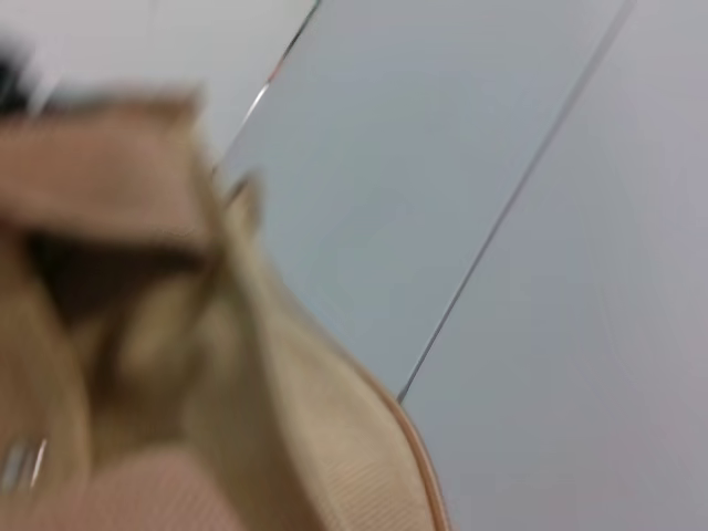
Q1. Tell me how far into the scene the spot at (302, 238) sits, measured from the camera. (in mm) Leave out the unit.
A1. 690

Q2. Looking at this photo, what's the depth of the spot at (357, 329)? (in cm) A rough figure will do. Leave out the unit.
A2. 60

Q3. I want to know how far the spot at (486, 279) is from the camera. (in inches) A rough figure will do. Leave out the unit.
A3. 22

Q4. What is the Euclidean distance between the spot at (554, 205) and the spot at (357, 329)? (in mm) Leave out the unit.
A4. 199

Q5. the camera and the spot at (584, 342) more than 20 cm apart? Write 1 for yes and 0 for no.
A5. 1

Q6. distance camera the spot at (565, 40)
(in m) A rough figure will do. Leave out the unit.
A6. 0.60

